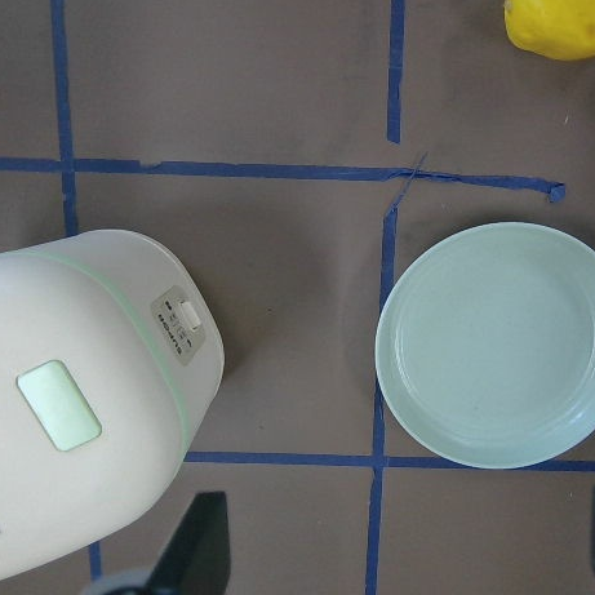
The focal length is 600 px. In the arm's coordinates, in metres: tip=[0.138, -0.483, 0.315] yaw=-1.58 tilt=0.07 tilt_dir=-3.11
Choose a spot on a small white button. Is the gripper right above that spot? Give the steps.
Small white button: pixel (187, 315)
Spot straight below the gripper: (376, 292)
Gap right in the image ≈ -0.126 m
Gap up in the image ≈ 0.001 m
Image right, in the arm's axes = (cos(yaw), sin(yaw)) = (cos(-1.58), sin(-1.58)) = (-0.009, -1.000)
Image up, in the arm's axes = (-sin(yaw), cos(yaw)) = (1.000, -0.009)
Move = gap right × image right + gap up × image up = -0.126 × (-0.009, -1.000) + 0.001 × (1.000, -0.009) = (0.002, 0.126) m
Goal = tip + move = (0.138, -0.483) + (0.002, 0.126) = (0.140, -0.357) m
Length of the move = √(0.002² + 0.126²) = 0.126 m
Lined up (within 0.02 m)? 0.126 ≥ 0.02, so no
